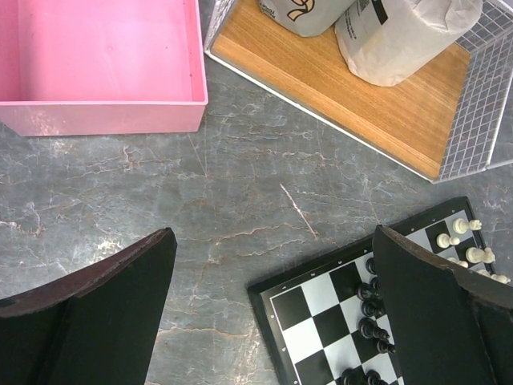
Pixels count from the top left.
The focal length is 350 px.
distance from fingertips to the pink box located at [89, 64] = 0.27 m.
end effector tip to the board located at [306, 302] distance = 0.20 m.
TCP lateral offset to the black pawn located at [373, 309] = Right 0.10 m.
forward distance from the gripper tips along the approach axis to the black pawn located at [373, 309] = 0.05 m.
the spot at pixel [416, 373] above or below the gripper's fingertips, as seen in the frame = Below.
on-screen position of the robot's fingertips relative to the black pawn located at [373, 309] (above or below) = Above.
